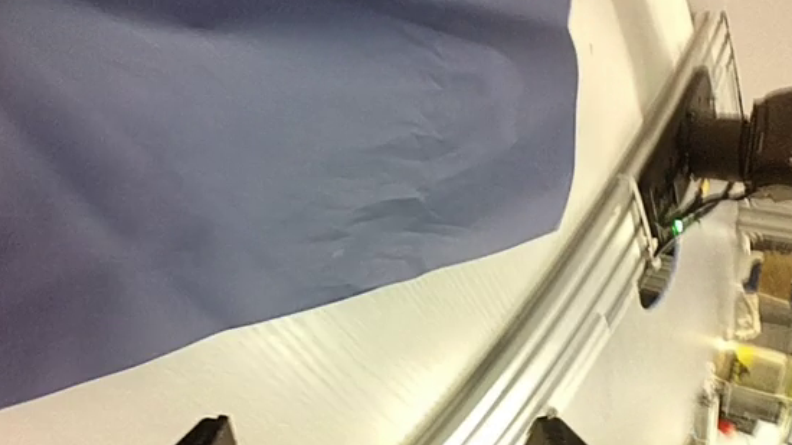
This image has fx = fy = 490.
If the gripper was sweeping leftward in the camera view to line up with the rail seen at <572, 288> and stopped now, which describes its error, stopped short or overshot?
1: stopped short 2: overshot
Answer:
2
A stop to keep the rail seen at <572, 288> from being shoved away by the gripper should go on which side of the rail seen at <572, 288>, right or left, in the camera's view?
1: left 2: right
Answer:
2
